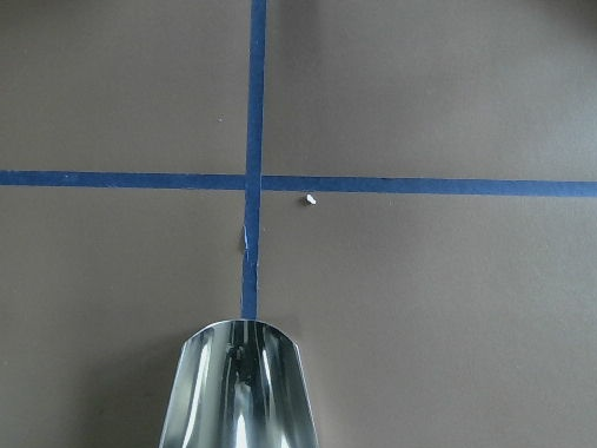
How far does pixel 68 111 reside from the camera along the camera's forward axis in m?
0.361

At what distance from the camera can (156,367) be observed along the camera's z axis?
0.347 meters

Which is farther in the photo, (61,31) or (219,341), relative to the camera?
(61,31)

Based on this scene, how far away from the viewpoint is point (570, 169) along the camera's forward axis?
1.195 ft

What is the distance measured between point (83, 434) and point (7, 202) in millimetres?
159

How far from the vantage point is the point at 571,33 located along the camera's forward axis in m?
0.372

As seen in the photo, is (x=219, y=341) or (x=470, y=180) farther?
(x=470, y=180)

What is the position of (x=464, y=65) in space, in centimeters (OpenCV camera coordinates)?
(11.1, -10.6, 36.9)

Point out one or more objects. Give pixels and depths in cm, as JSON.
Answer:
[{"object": "metal scoop", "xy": [237, 426], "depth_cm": 32.1}]

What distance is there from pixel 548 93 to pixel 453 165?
80 mm

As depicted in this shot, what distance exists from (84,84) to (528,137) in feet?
0.976

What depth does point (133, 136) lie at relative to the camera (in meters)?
0.360

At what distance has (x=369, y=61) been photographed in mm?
368

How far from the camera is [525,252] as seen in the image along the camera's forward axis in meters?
0.359

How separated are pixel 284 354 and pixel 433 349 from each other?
0.097 meters

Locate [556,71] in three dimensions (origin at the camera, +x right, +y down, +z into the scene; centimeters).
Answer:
(17.2, -10.2, 37.0)

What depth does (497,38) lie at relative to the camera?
0.371 m
